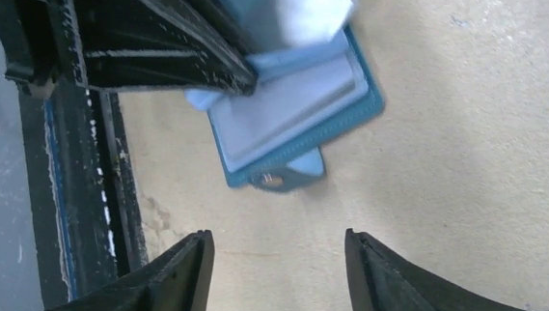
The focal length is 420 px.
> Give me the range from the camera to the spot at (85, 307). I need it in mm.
79 mm.
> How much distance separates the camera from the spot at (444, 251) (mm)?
178 mm.
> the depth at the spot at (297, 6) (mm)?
208 mm.
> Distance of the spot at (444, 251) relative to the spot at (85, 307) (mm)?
147 mm.
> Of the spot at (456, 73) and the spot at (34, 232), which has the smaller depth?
The spot at (456, 73).
